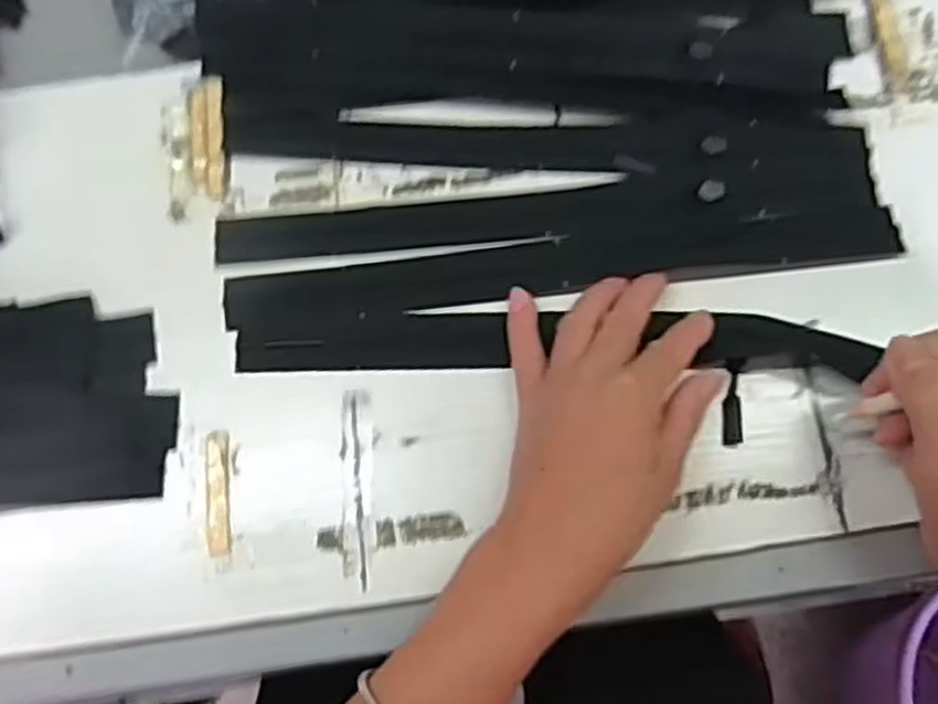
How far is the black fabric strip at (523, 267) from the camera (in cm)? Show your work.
Opposite edges: (223, 305), (896, 228)
Real span ≈ 35.4 cm
Span in the image = √((896 − 223)² + (305 − 228)²) = 677 px
Focal length ≈ 890 px
Distance from the camera = focal length × real span ÷ span in the image = 890 × 35.4 ÷ 677 = 46.5 cm
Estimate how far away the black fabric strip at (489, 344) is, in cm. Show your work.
Opposite edges: (238, 336), (883, 348)
Real span ≈ 32.8 cm
Span in the image = √((883 − 238)² + (348 − 336)²) = 645 px
Distance from the camera = focal length × real span ÷ span in the image = 890 × 32.8 ÷ 645 = 45.3 cm
